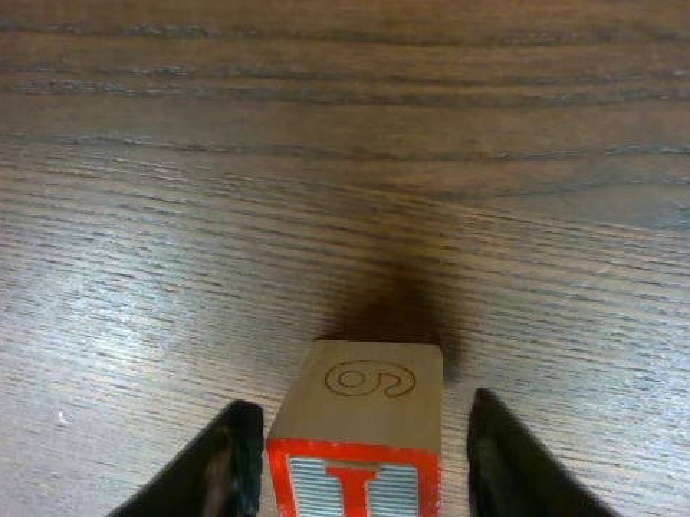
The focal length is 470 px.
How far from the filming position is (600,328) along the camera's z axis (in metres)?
0.093

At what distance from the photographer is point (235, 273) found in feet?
0.344

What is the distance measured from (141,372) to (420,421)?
0.256 feet

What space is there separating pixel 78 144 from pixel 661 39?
11.1 cm

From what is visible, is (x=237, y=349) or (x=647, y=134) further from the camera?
(x=237, y=349)

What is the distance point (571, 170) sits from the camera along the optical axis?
82mm

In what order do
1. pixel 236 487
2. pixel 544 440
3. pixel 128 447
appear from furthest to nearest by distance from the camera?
1. pixel 128 447
2. pixel 544 440
3. pixel 236 487

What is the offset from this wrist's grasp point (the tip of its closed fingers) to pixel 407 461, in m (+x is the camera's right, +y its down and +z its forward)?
(0.011, 0.000, -0.017)

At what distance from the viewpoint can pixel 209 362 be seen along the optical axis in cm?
11.7

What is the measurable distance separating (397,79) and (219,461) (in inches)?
2.74

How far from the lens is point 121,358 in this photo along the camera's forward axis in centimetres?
12.2

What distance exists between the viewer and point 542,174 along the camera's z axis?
84 millimetres

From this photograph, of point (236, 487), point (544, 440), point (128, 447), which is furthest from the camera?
point (128, 447)

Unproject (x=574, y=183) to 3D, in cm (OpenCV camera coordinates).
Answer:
(4.1, -1.4, 8.3)

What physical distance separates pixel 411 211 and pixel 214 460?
0.056m

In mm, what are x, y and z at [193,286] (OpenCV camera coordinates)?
(-35, 7, 108)

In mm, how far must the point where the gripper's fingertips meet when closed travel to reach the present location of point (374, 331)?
21

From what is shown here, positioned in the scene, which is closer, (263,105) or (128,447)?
(263,105)

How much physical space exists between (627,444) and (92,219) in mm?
131

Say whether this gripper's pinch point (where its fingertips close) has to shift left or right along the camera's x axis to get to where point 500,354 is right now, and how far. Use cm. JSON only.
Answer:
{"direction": "right", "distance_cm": 3.4}

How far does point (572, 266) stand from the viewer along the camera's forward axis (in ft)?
0.293

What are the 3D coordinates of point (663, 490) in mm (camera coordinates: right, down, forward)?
(74, 54, 106)

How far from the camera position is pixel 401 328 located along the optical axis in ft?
0.335

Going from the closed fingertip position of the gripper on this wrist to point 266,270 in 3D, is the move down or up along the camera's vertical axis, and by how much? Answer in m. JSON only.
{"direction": "up", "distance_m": 0.031}

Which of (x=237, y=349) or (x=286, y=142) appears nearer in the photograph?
(x=286, y=142)

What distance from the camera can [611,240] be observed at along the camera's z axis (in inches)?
3.38
